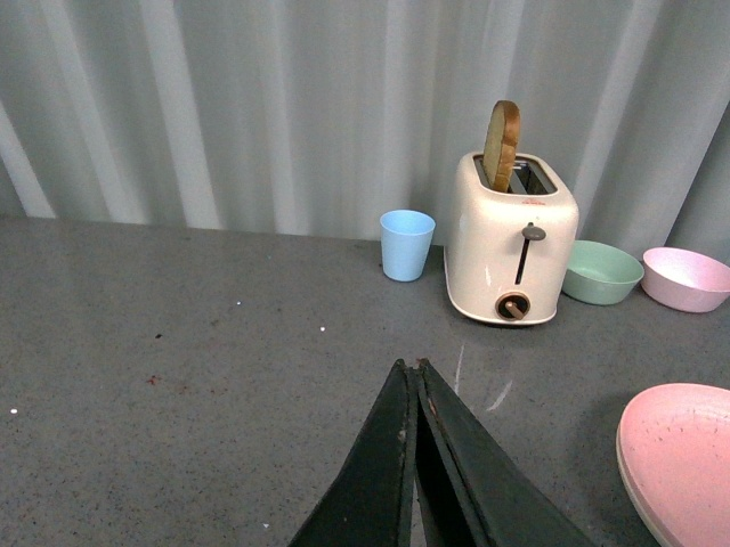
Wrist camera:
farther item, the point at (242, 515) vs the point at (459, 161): point at (459, 161)
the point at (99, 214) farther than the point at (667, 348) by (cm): 27.6
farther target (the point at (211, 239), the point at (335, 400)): point at (211, 239)
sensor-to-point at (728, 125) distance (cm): 61.4
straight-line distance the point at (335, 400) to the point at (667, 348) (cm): 40.7
